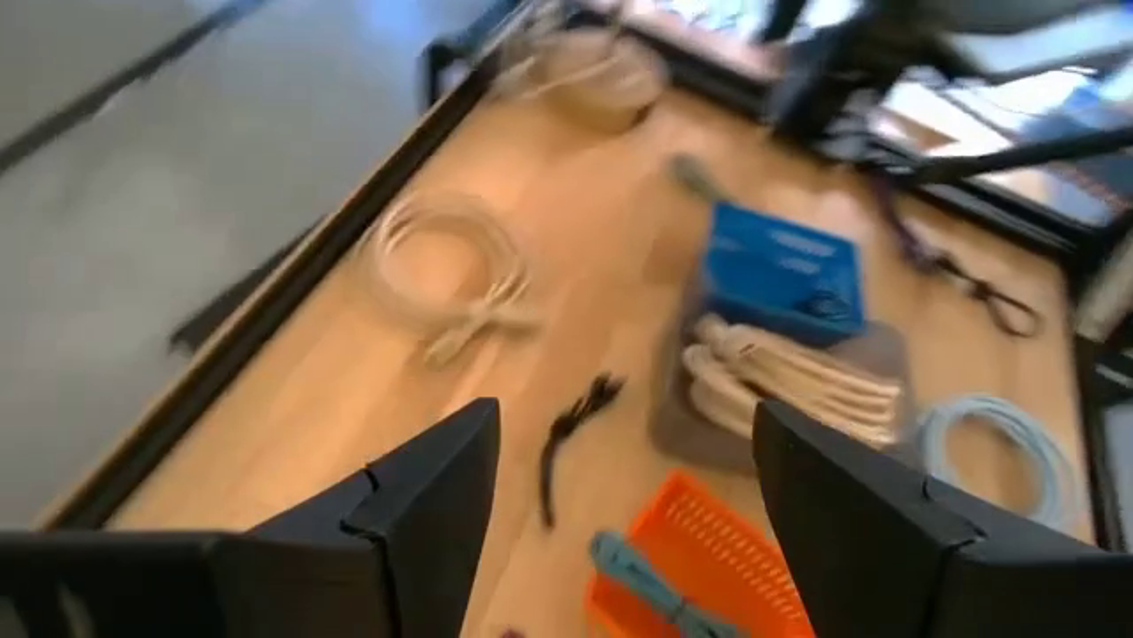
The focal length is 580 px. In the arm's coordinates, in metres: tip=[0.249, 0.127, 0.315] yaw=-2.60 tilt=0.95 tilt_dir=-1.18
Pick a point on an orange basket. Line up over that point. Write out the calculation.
Orange basket: pixel (710, 555)
Spot straight below the gripper: (486, 624)
Error right in the image: about 0.143 m
Error up in the image: about 0.040 m
Image right, in the arm's axes = (cos(yaw), sin(yaw)) = (cos(-2.60), sin(-2.60)) = (-0.857, -0.516)
Image up, in the arm's axes = (-sin(yaw), cos(yaw)) = (0.516, -0.857)
Move = error right * image right + error up * image up = 0.143 * (-0.857, -0.516) + 0.040 * (0.516, -0.857) = (-0.102, -0.108) m
New position = tip + move = (0.249, 0.127) + (-0.102, -0.108) = (0.147, 0.019) m
Length of the move = sqrt((-0.102)^2 + (-0.108)^2) = 0.149 m
Already lined up (within 0.02 m)? 0.149 >= 0.02, so no
